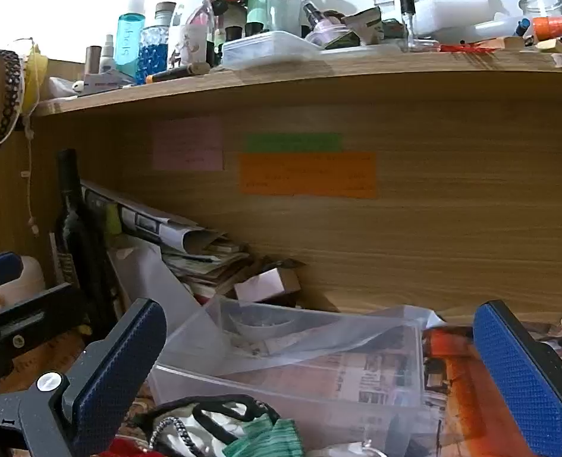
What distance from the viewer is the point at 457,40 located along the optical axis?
0.259m

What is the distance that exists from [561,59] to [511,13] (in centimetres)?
26.8

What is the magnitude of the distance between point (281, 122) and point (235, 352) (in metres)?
0.324

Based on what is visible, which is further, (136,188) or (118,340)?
(136,188)

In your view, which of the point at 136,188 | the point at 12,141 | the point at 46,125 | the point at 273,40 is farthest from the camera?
the point at 136,188

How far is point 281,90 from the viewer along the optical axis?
1.079ft

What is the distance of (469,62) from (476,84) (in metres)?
0.075

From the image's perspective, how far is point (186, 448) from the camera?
0.274 m

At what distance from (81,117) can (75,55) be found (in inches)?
12.68

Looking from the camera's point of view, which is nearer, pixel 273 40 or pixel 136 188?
pixel 273 40

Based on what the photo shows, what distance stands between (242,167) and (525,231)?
41.9 cm

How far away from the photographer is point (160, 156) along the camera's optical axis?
1.994 ft

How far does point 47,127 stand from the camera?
468 mm

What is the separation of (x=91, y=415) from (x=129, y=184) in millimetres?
644

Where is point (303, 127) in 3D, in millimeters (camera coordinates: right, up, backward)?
(30, 141, -500)

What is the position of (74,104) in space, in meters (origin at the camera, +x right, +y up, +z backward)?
(-0.258, 0.145, -0.383)

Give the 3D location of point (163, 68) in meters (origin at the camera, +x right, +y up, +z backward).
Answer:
(-0.137, 0.177, -0.373)

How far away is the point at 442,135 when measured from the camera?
16.87 inches

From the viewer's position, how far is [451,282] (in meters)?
0.467

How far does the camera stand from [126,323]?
95mm

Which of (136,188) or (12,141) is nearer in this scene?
(12,141)

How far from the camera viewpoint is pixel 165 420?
29.1cm

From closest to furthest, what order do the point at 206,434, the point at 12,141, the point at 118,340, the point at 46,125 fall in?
the point at 118,340 → the point at 206,434 → the point at 12,141 → the point at 46,125
